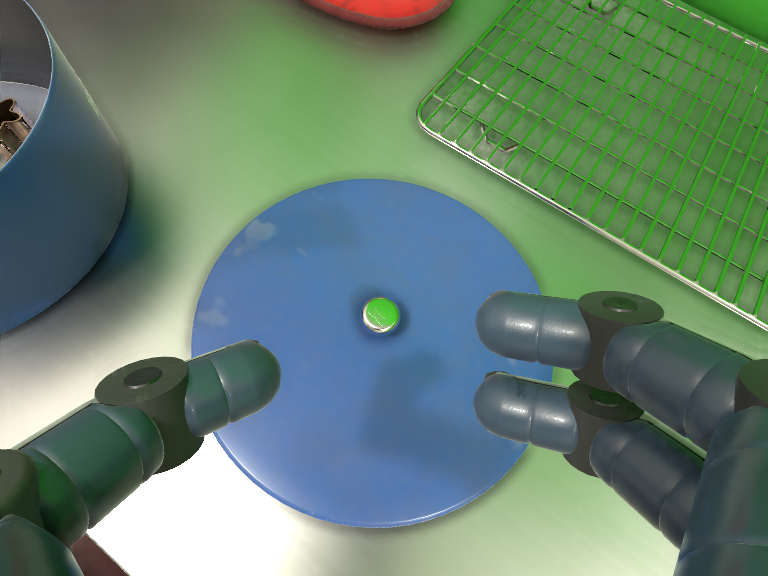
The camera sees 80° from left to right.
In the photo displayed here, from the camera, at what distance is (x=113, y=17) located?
13.87 inches

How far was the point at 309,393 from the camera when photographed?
232mm

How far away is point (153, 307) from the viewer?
0.859ft

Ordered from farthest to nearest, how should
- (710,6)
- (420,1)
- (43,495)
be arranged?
1. (710,6)
2. (420,1)
3. (43,495)

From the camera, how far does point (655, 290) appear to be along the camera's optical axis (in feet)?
0.969

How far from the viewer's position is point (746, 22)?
41.2cm

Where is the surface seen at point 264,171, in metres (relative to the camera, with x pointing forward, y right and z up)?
(0.307, -0.080, 0.078)

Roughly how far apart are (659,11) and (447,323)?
0.382 metres

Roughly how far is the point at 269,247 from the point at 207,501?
5.36 inches

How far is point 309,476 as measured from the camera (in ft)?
0.714

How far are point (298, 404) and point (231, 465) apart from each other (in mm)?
47

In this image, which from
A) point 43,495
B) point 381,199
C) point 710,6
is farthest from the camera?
point 710,6

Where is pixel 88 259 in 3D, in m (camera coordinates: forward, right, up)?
(0.261, -0.169, 0.016)

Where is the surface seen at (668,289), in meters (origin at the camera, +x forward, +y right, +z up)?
(0.297, 0.185, -0.001)

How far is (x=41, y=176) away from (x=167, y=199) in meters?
0.082

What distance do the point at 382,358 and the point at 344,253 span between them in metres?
0.066

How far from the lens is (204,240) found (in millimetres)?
282

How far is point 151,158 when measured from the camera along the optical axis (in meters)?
0.303

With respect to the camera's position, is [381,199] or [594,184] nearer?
[381,199]

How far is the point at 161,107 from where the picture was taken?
0.321 meters

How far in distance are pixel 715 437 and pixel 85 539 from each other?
3.718 feet

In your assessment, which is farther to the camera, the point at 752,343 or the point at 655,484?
the point at 752,343

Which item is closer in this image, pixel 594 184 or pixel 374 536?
pixel 374 536
